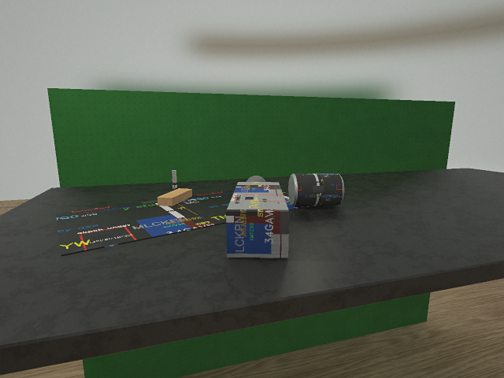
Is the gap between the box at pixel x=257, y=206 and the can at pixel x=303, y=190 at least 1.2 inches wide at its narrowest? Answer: Yes
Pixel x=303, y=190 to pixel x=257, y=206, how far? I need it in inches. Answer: 9.7 inches
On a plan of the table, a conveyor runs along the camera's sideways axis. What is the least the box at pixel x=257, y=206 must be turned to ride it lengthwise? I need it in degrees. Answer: 89°
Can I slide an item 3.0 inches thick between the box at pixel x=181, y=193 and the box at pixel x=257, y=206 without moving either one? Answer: Yes
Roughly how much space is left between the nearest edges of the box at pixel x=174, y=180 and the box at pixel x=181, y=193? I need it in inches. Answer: 4.3 inches
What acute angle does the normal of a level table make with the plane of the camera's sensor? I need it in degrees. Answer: 11°
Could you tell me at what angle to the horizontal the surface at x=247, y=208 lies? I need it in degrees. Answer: 2°
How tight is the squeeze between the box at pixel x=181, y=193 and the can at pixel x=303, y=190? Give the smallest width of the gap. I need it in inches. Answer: 9.9 inches
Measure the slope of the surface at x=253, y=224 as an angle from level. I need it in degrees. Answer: 90°
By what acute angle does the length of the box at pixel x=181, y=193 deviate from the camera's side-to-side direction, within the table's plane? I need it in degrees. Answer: 76°
